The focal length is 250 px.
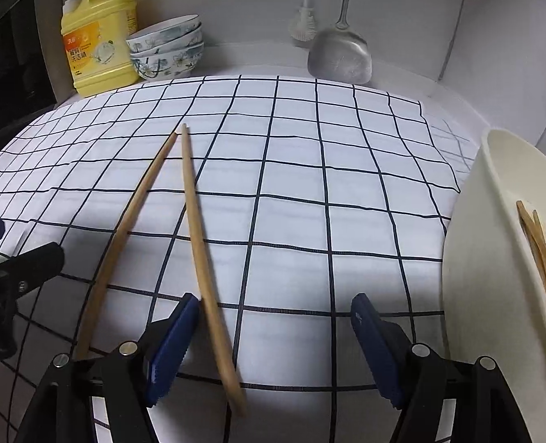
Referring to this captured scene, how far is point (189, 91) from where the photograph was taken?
0.268 m

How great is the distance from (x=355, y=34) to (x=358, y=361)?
390mm

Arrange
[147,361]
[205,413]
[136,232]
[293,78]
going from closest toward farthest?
[147,361] → [205,413] → [136,232] → [293,78]

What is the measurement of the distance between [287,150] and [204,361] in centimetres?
16.7

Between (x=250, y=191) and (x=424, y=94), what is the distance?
43.5 centimetres

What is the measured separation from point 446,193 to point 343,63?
0.744 feet

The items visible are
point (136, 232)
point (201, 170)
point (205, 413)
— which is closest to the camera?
point (205, 413)

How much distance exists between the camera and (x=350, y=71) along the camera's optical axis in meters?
0.295

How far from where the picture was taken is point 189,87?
272mm

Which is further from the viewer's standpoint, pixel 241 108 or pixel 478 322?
pixel 241 108

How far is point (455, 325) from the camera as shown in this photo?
3.75 inches

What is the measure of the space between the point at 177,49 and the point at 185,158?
0.211m

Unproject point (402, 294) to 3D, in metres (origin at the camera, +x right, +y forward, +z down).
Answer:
(0.075, 0.127, 0.041)

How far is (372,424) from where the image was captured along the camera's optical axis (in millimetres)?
82

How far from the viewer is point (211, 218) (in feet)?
0.508

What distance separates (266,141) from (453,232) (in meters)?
0.162

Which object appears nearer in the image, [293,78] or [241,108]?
[241,108]

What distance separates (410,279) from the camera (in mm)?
133

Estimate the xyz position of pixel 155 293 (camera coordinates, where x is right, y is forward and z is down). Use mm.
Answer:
(-63, 120, 38)

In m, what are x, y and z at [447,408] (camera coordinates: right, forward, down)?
(0.094, 0.081, 0.098)

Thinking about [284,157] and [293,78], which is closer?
[284,157]

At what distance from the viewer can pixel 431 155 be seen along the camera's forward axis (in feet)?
0.730

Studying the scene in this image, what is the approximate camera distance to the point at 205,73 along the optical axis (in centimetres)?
34.9
